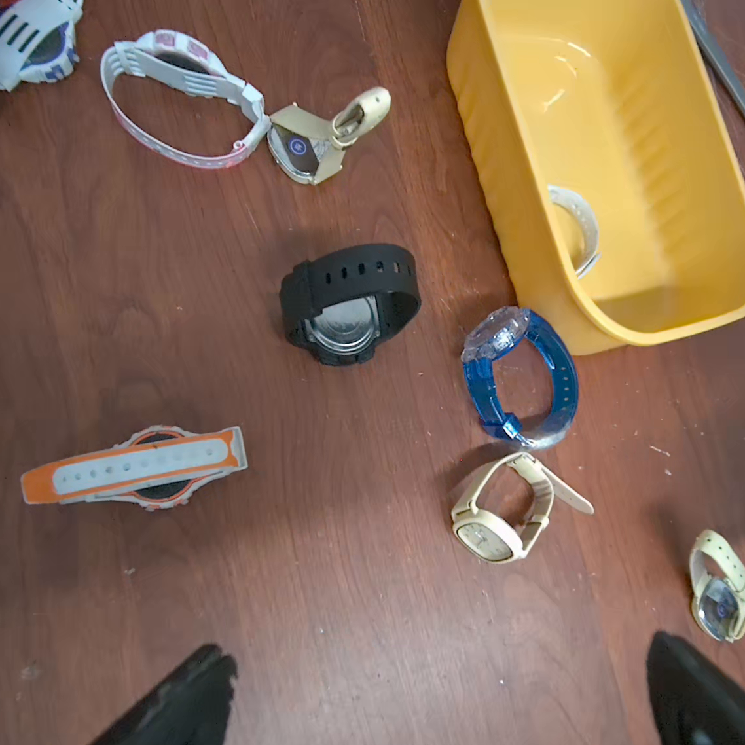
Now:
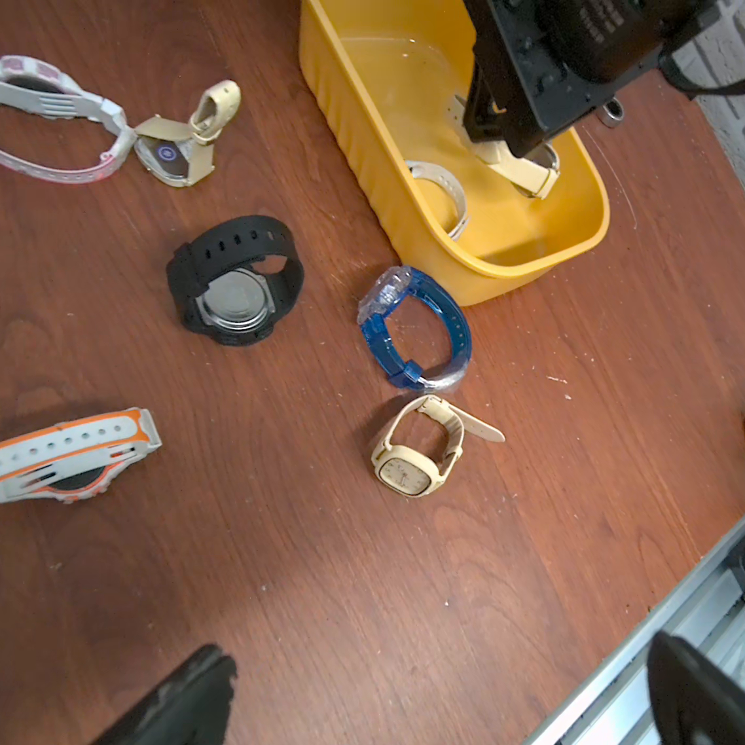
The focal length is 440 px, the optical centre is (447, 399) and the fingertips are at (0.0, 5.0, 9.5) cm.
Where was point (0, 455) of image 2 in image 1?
[96, 465]
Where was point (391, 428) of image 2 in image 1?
[478, 485]
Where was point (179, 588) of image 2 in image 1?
[240, 615]
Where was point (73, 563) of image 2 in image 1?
[146, 570]
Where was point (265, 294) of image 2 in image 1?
[372, 316]
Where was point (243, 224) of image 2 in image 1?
[370, 252]
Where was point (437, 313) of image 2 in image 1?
[545, 359]
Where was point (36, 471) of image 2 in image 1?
[126, 486]
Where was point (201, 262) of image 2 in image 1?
[319, 285]
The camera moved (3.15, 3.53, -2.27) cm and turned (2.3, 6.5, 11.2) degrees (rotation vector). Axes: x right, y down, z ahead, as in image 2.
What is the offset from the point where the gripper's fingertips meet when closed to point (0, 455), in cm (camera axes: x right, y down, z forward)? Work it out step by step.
Same point in image 1: (96, 465)
Lens distortion: small
Without the rotation = (96, 465) rotated by (-2.3, -6.5, -11.2) degrees = (26, 571)
Disparity in y = 571 - 455 = 116 px
Pixels from centre = 571 - 399 = 172 px
Depth = (focal length * move down - pixels from centre * move ahead) / disparity = (440 * 3.53 - 172 * (-2.27)) / 116 = (1553.2 - (-390.44)) / 116 = 1943.64 / 116 = 16.8 cm
Right of the camera ~ -17.1 cm
Down from the camera ~ 1.9 cm
From the fingertips = (right, down, depth) - fingertips = (-17.1, 1.9, 16.8) - (0.0, 5.0, 9.5) = (-17.1, -3.1, 7.3) cm
Between the fingers? no
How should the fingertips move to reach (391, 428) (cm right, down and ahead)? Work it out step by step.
Same point in image 1: (478, 485)
Lens distortion: small
Without the rotation = (478, 485) rotated by (-2.3, -6.5, -11.2) degrees = (446, 500)
Disparity in y = 500 - 428 = 72 px
Pixels from centre = 500 - 399 = 101 px
Depth = (focal length * move down - pixels from centre * move ahead) / disparity = (440 * 3.53 - 101 * (-2.27)) / 72 = (1553.2 - (-229.27)) / 72 = 1782.47 / 72 = 24.8 cm
Right of the camera = (x - centre x) * depth / focal length = (391 - 447) * 24.8 / 440 = -3.2 cm
Down from the camera = (y - centre y) * depth / focal length = (428 - 399) * 24.8 / 440 = 1.6 cm
From the fingertips = (right, down, depth) - fingertips = (-3.2, 1.6, 24.8) - (0.0, 5.0, 9.5) = (-3.2, -3.4, 15.3) cm
Between the fingers? no
